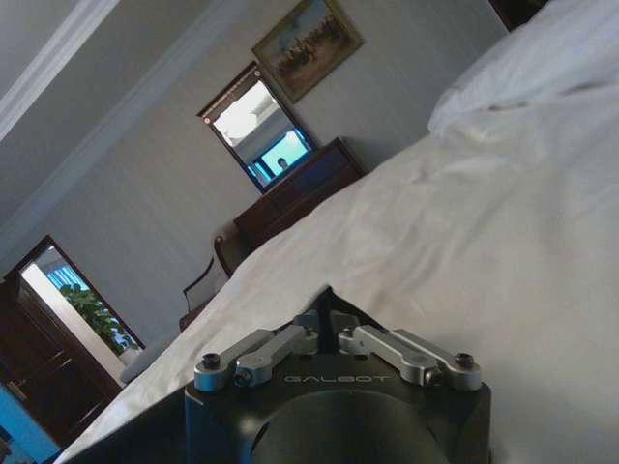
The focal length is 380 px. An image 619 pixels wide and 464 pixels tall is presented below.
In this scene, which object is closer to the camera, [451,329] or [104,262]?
[451,329]

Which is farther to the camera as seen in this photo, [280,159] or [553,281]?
[280,159]

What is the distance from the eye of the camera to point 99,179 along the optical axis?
3.981 m

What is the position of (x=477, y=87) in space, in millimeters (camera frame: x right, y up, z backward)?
(391, 337, -856)

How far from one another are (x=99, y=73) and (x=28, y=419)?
3599 millimetres

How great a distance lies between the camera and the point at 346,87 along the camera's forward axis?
3337mm

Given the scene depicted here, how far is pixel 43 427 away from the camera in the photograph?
4.008m

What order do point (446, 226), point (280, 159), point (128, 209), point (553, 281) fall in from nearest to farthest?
1. point (553, 281)
2. point (446, 226)
3. point (280, 159)
4. point (128, 209)

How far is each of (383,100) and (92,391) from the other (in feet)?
15.292

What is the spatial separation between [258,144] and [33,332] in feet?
11.519

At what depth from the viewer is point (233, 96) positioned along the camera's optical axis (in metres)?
3.476

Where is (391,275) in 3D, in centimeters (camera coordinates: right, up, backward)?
(9.2, -4.2, -40.4)

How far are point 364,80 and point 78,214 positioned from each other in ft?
10.834

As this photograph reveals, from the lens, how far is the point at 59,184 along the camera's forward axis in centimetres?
400.8

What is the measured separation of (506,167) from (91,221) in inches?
176.92

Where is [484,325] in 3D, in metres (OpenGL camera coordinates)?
(0.106, -0.053, -0.223)

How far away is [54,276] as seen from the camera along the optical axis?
14.722ft

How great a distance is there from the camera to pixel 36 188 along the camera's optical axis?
394.7 cm

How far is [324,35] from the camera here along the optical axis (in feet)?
10.678

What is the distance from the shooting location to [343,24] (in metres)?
3.208

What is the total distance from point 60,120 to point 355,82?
101.16 inches

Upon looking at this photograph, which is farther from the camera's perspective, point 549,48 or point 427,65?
point 427,65

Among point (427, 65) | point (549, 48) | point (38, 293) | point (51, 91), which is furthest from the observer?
point (38, 293)
